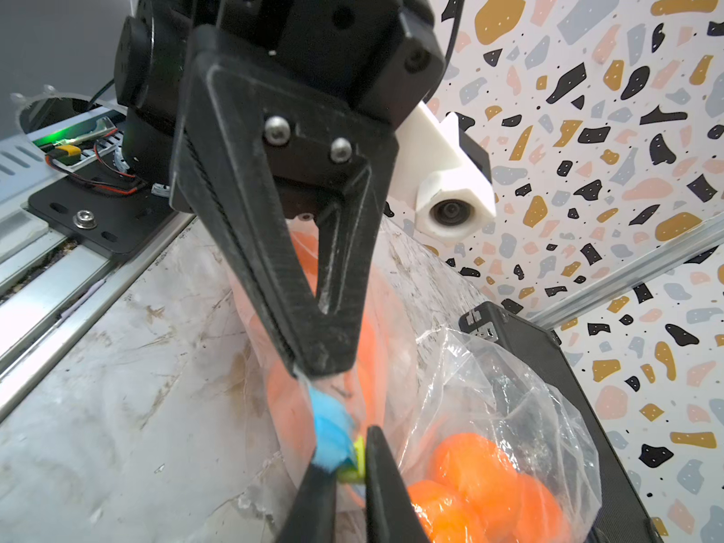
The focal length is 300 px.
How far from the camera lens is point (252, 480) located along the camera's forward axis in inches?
8.15

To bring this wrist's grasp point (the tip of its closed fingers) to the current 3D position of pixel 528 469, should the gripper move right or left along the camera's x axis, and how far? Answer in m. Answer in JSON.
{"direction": "right", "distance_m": 0.141}

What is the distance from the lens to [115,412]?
181 millimetres

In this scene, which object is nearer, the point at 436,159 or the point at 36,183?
the point at 436,159

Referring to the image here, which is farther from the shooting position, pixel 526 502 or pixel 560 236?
pixel 560 236

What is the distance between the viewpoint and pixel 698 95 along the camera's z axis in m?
0.479

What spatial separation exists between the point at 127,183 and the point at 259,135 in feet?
0.821

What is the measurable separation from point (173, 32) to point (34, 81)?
0.619 feet

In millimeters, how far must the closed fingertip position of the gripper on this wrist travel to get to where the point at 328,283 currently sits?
47

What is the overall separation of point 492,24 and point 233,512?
612 millimetres

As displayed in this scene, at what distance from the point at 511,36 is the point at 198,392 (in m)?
0.584

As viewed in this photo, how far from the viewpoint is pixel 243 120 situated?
78 millimetres

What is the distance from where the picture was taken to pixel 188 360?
0.222 m

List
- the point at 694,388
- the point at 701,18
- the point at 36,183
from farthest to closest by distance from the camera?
1. the point at 694,388
2. the point at 701,18
3. the point at 36,183

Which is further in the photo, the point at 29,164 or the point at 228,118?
the point at 29,164

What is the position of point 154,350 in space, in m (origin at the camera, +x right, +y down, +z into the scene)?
(-0.148, 0.052, 0.212)

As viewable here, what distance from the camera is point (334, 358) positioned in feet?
0.276

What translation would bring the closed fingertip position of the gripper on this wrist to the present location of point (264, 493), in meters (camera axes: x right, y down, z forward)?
(-0.065, 0.092, 0.112)

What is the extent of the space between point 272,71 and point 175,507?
0.220 metres

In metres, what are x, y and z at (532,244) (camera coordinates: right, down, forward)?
(0.360, -0.055, 0.657)

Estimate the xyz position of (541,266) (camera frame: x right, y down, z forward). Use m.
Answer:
(0.395, -0.011, 0.687)

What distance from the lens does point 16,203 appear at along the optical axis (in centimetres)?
20.3

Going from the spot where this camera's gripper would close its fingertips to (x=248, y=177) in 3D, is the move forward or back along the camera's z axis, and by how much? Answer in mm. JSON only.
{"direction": "back", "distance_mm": 18}

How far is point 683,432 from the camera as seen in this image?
500 mm

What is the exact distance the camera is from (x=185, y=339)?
0.228 m

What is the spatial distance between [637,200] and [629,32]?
0.270 metres

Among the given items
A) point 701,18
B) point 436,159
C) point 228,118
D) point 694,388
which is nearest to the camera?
point 228,118
